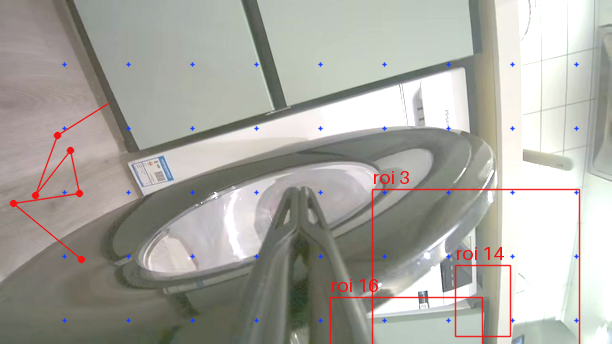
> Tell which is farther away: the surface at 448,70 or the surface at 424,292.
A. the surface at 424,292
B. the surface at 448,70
A.
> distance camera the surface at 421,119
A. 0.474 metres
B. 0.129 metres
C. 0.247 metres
A.
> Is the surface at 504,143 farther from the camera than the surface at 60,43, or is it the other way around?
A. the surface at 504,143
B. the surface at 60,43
B.
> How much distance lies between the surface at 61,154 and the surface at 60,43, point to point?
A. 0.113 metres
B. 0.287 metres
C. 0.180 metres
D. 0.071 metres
B.
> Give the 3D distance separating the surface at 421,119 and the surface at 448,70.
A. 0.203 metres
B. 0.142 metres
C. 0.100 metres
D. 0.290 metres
C.
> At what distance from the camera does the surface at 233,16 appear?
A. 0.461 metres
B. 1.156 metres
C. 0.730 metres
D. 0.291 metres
A.
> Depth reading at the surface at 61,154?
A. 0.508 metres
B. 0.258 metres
A.
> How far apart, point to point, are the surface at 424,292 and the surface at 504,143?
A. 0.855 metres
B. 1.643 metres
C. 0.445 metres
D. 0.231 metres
C.
